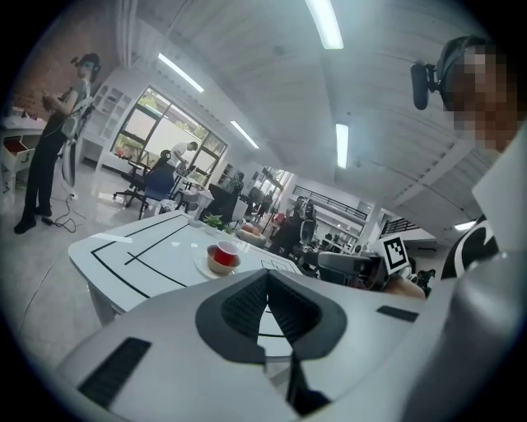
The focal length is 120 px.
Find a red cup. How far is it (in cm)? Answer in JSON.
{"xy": [226, 254], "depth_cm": 35.7}
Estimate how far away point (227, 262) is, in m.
0.359
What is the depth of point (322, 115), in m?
1.751
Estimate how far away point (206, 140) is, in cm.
399.1
